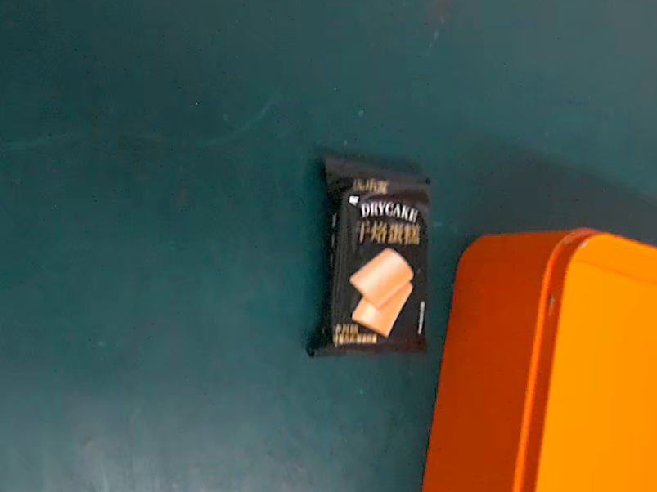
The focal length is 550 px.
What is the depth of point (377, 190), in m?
0.223
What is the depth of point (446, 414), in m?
0.240
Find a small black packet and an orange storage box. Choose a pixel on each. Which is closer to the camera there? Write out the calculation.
Small black packet: at (375, 303), depth ≈ 22.2 cm
Orange storage box: at (637, 418), depth ≈ 28.4 cm
Compare the depths: 22.2 < 28.4
Closer: small black packet
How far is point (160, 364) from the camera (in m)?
0.207
